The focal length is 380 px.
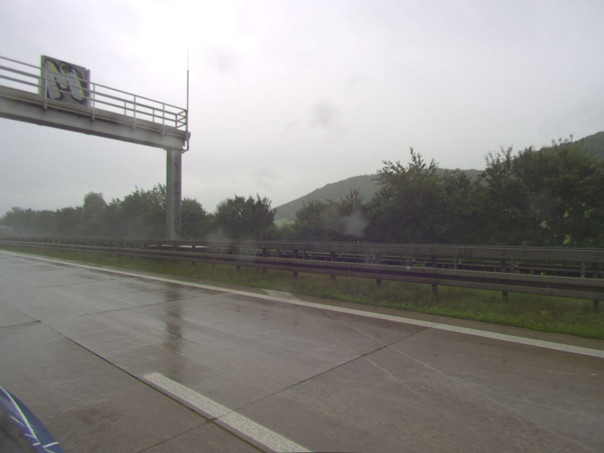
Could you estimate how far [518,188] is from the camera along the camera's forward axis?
27.4m

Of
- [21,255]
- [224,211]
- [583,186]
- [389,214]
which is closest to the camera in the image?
[583,186]

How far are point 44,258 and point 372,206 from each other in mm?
26855

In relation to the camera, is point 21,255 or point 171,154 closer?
point 171,154

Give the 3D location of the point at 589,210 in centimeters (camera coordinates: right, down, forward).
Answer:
(1978, -105, 2506)

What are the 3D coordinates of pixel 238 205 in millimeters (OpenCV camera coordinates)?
(-8804, -2899, 53278)

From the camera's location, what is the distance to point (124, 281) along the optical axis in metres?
11.8

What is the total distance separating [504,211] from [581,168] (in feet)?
18.8

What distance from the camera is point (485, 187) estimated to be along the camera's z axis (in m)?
32.6

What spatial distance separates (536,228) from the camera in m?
27.3

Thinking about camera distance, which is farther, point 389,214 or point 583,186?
point 389,214

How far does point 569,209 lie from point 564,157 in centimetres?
361

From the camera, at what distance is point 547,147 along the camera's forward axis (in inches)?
1098

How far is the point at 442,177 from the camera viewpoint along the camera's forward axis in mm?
33506

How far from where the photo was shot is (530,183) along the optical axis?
27453 mm

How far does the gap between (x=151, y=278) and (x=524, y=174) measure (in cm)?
2712

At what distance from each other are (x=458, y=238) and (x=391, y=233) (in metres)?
6.25

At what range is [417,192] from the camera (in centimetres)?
3334

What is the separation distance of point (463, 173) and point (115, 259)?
28098 millimetres

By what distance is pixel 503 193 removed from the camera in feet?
92.7

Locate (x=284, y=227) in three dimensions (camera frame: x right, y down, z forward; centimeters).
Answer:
(-212, 17, 4584)

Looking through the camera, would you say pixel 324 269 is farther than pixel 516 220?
No

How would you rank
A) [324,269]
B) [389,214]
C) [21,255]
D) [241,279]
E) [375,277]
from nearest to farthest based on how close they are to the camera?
1. [375,277]
2. [324,269]
3. [241,279]
4. [21,255]
5. [389,214]
